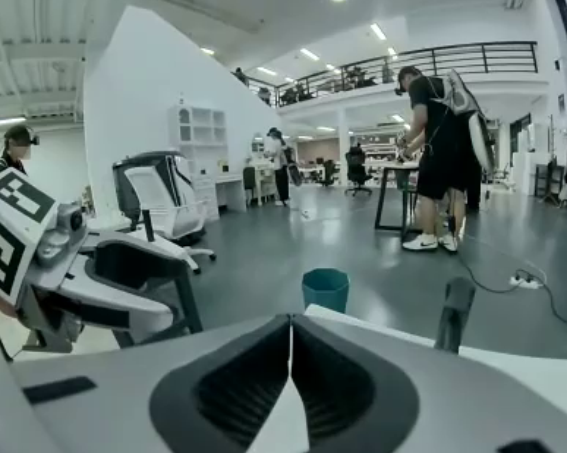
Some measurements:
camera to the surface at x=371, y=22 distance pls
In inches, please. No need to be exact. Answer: It's roughly 182 inches from the lens.
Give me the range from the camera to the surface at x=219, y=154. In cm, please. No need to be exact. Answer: About 397 centimetres from the camera.
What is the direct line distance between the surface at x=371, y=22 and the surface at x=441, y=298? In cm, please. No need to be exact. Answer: Around 738 centimetres, point to point.
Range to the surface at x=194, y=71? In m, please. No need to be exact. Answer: Roughly 3.34 metres.
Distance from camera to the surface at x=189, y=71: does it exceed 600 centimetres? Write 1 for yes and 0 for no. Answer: 0
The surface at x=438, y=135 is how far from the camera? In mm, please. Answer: Its depth is about 1413 millimetres.
